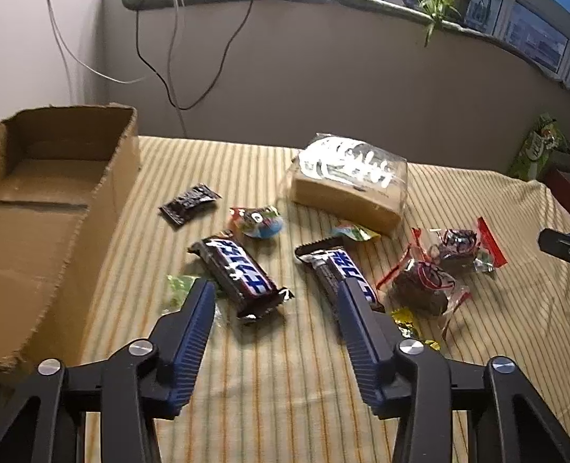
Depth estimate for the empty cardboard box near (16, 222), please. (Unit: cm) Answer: 21.2 centimetres
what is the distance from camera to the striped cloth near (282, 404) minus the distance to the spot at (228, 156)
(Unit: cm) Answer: -16.7 centimetres
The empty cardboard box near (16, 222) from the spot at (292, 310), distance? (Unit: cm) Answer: 24.8 centimetres
